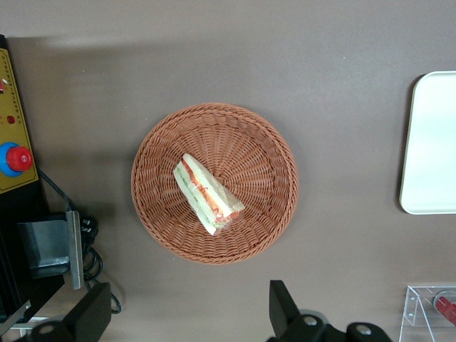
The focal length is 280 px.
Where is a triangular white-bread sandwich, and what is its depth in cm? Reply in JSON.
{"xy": [216, 206], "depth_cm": 42.8}
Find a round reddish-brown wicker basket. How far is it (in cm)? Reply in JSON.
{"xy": [231, 140], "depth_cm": 50.2}
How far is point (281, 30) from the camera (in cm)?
47.3
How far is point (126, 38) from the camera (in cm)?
47.9
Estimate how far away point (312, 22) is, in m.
0.470
